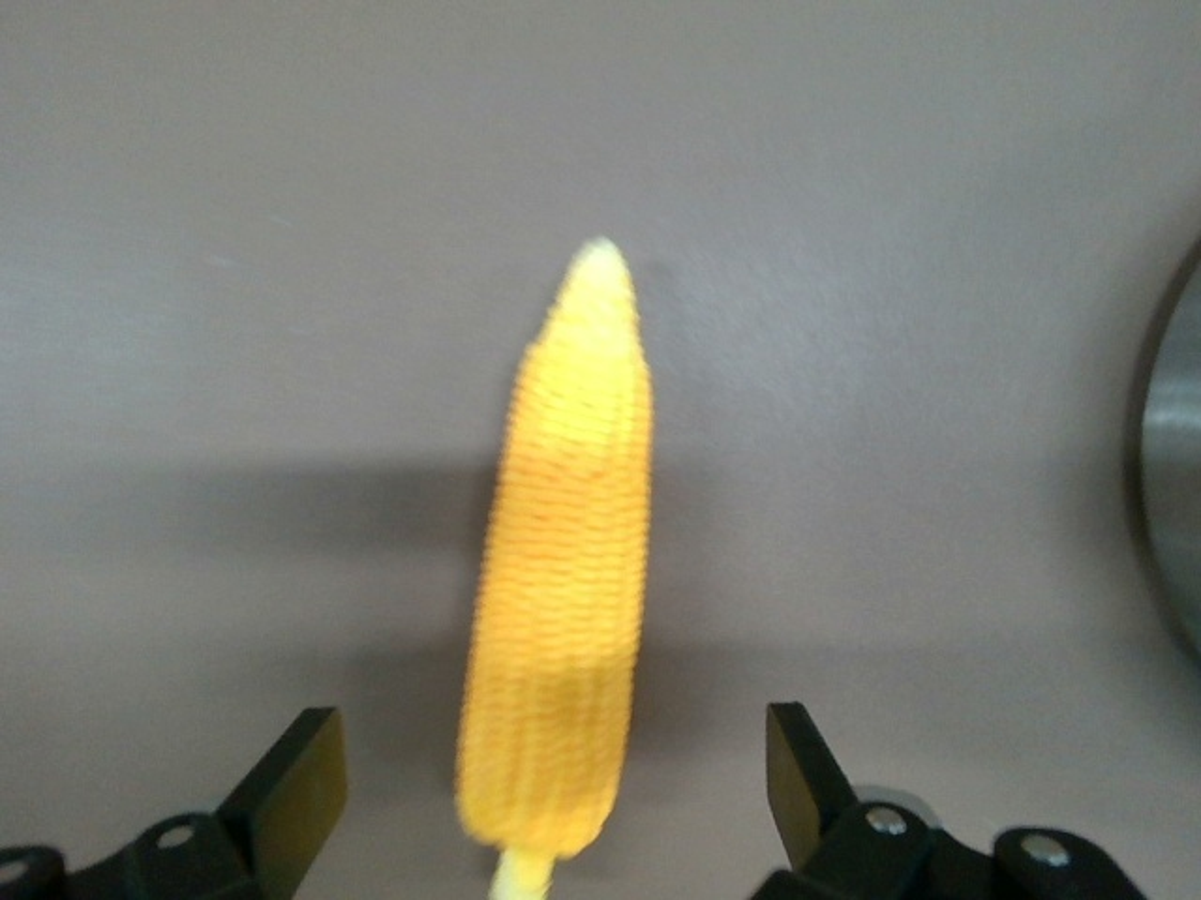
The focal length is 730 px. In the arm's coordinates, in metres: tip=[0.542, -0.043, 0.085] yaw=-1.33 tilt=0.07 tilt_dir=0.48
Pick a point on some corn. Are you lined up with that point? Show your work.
Corn: at (545, 726)
Spot straight below the gripper: (567, 661)
Offset right in the picture ≈ -0.006 m
Offset up in the picture ≈ -0.018 m
Picture right, in the arm's axes = (cos(yaw), sin(yaw)) = (cos(-1.33), sin(-1.33)) = (0.238, -0.971)
Picture up, in the arm's axes = (-sin(yaw), cos(yaw)) = (0.971, 0.238)
Move = offset right × picture right + offset up × picture up = -0.006 × (0.238, -0.971) + (-0.018) × (0.971, 0.238) = (-0.019, 0.002) m
Target = tip + move = (0.542, -0.043) + (-0.019, 0.002) = (0.523, -0.041) m
Length of the move = √((-0.019)² + 0.002²) = 0.019 m
Lined up (within 0.02 m)? 0.019 < 0.02, so yes
